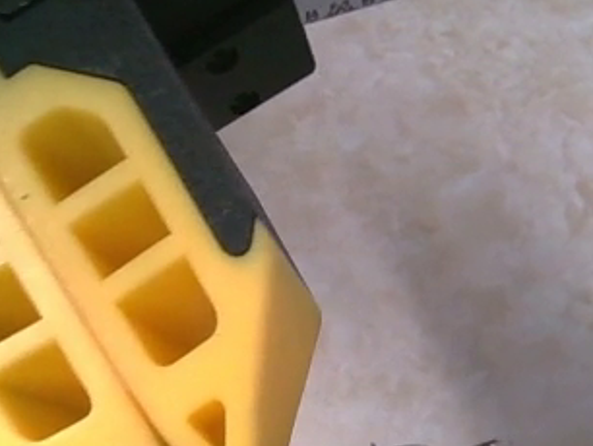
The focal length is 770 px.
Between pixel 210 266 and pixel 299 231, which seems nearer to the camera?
pixel 210 266

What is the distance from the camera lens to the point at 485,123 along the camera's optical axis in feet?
1.887

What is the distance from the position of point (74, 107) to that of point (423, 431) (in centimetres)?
35.4

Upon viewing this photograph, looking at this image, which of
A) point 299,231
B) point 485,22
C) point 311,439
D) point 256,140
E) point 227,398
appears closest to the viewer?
point 227,398

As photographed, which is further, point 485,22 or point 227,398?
point 485,22

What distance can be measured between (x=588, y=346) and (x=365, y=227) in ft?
0.542

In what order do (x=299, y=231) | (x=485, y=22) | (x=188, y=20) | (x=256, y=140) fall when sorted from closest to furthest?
(x=188, y=20) < (x=299, y=231) < (x=256, y=140) < (x=485, y=22)

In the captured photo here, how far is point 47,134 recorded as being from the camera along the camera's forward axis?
0.097 metres

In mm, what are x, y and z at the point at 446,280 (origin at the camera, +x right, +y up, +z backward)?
(95, -37, -479)

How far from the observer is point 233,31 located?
5.57 inches

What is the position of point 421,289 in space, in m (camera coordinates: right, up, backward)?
(0.079, -0.043, -0.478)

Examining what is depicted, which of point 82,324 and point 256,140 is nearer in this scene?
point 82,324

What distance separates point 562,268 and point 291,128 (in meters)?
0.238

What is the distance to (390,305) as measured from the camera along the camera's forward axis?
1.551 feet

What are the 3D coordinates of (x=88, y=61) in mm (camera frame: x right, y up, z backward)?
(-25, 19, -96)

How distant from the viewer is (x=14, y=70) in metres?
0.096

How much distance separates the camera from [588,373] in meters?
0.419

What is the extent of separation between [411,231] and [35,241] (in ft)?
1.419

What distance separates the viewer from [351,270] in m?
0.496

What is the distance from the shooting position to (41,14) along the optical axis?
0.097 m

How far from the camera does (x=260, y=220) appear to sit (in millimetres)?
94

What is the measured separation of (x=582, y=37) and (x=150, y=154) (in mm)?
608
